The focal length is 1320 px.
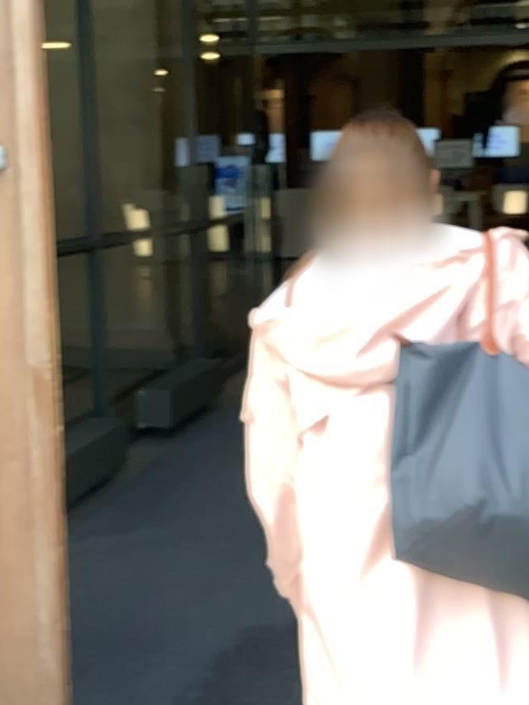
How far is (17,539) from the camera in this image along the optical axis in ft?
8.25

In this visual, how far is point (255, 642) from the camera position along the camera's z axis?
4177 millimetres

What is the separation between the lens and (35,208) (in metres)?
2.42

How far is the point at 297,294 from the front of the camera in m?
1.94

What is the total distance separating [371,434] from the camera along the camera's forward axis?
1844mm

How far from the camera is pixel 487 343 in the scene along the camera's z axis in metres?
1.87

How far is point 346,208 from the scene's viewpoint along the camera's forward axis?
209 cm

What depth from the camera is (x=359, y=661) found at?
1773 millimetres

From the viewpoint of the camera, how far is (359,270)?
1955mm
